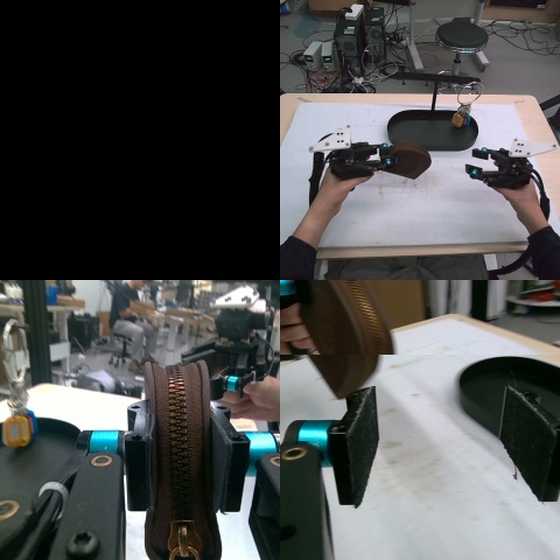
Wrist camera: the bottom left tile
How far from the pouch at (177,455) is the charm at (17,431) (millimetres)? Format: JSON
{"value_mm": 340}
How far from the point at (164,304) is the point at (1,531) (millimetres)? Format: JSON
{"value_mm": 3117}
How far from the point at (115,363) is the point at (51,308) (millimetres)? Format: JSON
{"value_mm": 1377}
How far from the point at (194,359) is the point at (130,297) (millimetres)? Format: JSON
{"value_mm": 3331}
What's the distance from my viewpoint to the point at (51,308) (millimetres)? Format: JSON
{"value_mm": 2154}
